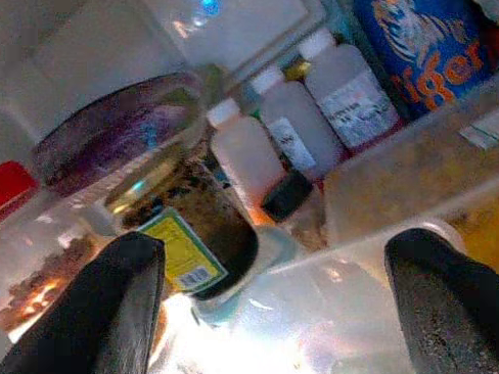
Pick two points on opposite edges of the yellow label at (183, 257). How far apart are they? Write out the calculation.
True size ≈ 5.2 cm
Edges: (153, 218), (206, 287)
Apparent size = √((206 − 153)² + (287 − 218)²) = 87 px
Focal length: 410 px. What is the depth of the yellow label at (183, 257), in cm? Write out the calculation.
Depth = focal length × true size / apparent size = 410 × 5.2 / 87 = 24.5 cm
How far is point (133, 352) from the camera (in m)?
0.077
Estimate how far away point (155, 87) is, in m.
0.282
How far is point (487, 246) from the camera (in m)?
0.184
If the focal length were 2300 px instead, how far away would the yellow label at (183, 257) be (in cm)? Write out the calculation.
Depth = focal length × true size / apparent size = 2300 × 5.2 / 87 = 137.5 cm
